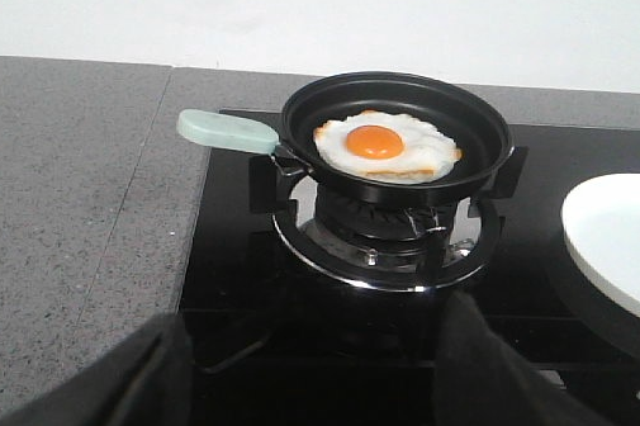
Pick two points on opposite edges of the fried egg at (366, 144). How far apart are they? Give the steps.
True size: about 10.7 cm
Edges: (313, 138), (460, 156)
Apparent size = sqrt((460 - 313)^2 + (156 - 138)^2) = 148 px
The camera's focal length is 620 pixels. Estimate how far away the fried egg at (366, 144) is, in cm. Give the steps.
Distance = focal length * true size / apparent size = 620 * 10.7 / 148 = 44.8 cm
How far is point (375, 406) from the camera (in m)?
0.356
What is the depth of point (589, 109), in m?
0.690
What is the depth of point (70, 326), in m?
0.388
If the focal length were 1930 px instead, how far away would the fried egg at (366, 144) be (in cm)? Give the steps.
Distance = focal length * true size / apparent size = 1930 * 10.7 / 148 = 139.5 cm
